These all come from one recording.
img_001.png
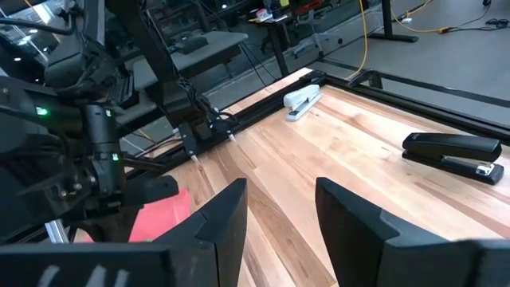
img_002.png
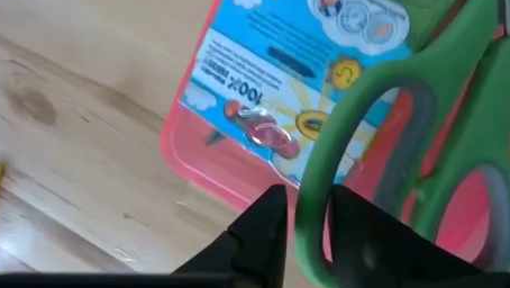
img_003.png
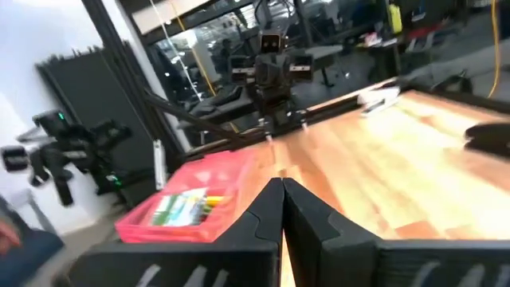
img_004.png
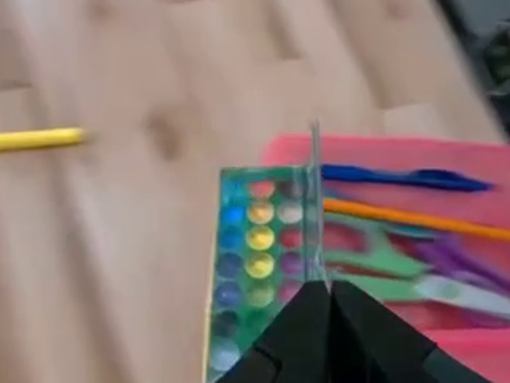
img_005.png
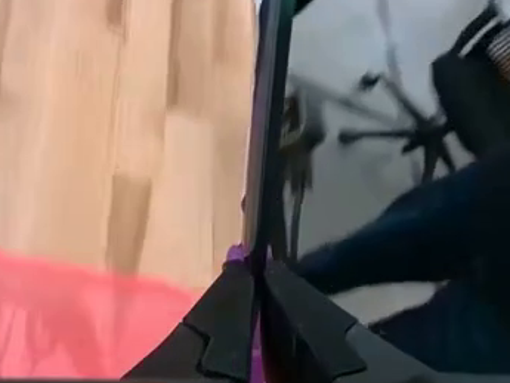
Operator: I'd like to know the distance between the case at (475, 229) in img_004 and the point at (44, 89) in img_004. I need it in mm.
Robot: 304
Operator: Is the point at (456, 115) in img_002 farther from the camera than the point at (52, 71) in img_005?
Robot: no
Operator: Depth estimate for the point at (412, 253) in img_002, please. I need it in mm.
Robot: 63
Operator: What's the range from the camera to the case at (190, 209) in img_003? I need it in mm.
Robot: 443
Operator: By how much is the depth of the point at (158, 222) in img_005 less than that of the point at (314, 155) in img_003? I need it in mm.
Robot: 229
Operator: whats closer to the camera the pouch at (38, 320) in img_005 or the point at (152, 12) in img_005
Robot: pouch at (38, 320) in img_005
